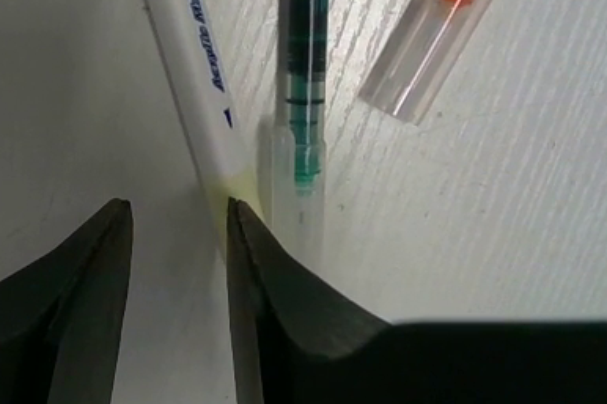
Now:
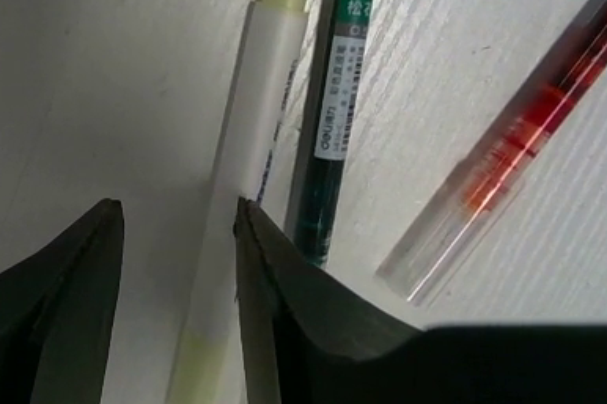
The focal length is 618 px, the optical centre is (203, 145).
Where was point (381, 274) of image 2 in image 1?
[362, 97]
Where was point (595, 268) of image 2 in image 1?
[597, 70]
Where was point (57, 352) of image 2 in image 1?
on the gripper
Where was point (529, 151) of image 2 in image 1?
out of view
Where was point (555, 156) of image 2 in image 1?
out of view
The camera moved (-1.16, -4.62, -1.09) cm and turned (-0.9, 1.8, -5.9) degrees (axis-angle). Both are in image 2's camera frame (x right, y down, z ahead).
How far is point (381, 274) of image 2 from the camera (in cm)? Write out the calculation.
Match in image 1: (362, 97)
Lens distortion: small
Corrected for the turn = (362, 97) rotated by (0.9, -1.8, 5.9) degrees = (346, 103)
Disparity in y = 103 - 274 = -171 px
Pixels from centre = 103 - 145 = -42 px
Depth = (focal length * move down - pixels from centre * move ahead) / disparity = (618 * (-4.62) - (-42) * (-1.09)) / (-171) = (-2855.16 - 45.78) / (-171) = -2900.94 / (-171) = 17.0 cm
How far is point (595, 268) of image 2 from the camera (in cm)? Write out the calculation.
Match in image 1: (597, 70)
Lens distortion: small
Corrected for the turn = (597, 70) rotated by (0.9, -1.8, 5.9) degrees = (577, 101)
Disparity in y = 101 - 268 = -167 px
Pixels from centre = 101 - 145 = -44 px
Depth = (focal length * move down - pixels from centre * move ahead) / disparity = (618 * (-4.62) - (-44) * (-1.09)) / (-167) = (-2855.16 - 47.96) / (-167) = -2903.12 / (-167) = 17.4 cm
